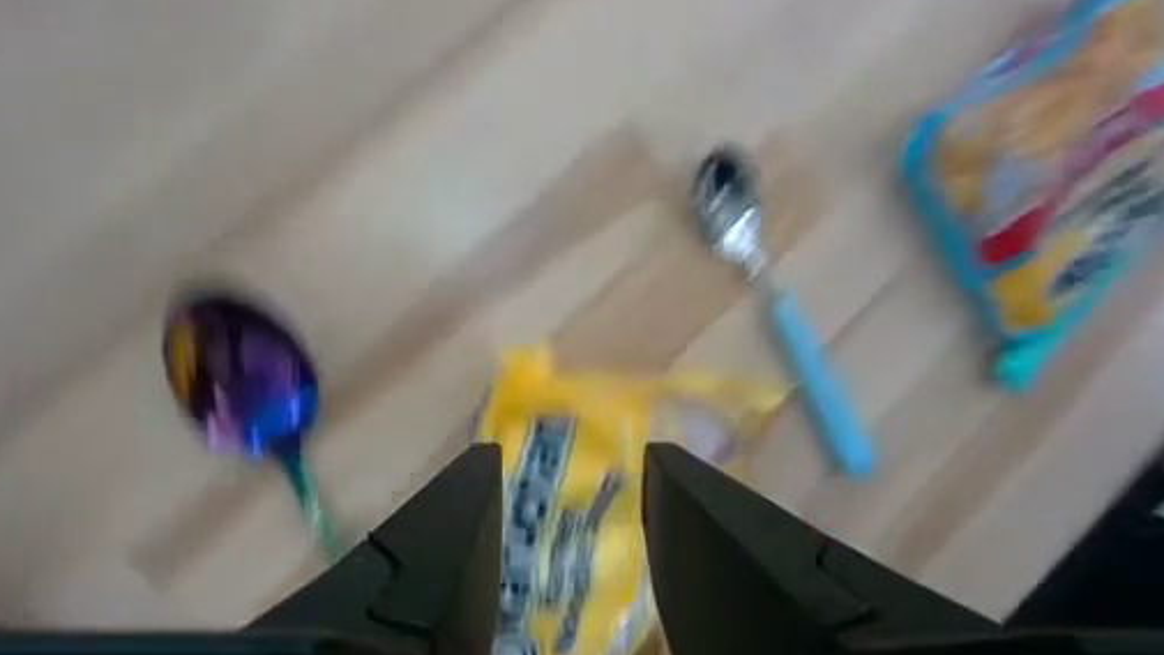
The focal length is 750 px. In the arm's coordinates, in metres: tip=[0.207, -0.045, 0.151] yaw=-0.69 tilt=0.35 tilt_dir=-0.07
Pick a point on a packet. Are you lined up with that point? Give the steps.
Packet: pixel (1063, 157)
Spot straight below the gripper: (406, 330)
Error right in the picture: about 0.253 m
Error up in the picture: about 0.063 m
Picture right, in the arm's axes = (cos(yaw), sin(yaw)) = (cos(-0.69), sin(-0.69)) = (0.771, -0.637)
Picture up, in the arm's axes = (-sin(yaw), cos(yaw)) = (0.637, 0.771)
Move = error right * picture right + error up * picture up = 0.253 * (0.771, -0.637) + 0.063 * (0.637, 0.771) = (0.235, -0.113) m
Goal = tip + move = (0.207, -0.045) + (0.235, -0.113) = (0.442, -0.158) m
Distance to move = sqrt(0.235^2 + (-0.113)^2) = 0.261 m
Lined up (within 0.02 m)? 0.261 >= 0.02, so no
